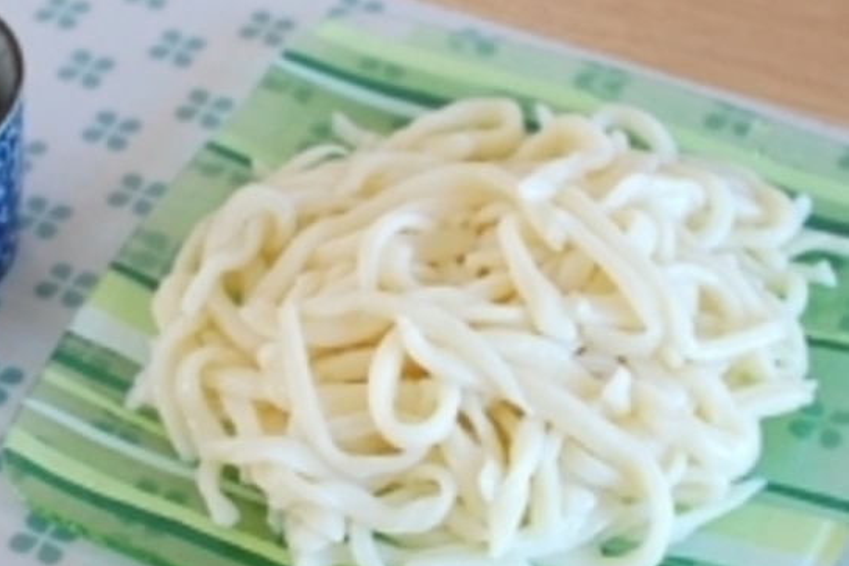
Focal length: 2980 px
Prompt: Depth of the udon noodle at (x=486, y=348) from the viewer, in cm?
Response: Maybe 79.3 cm.

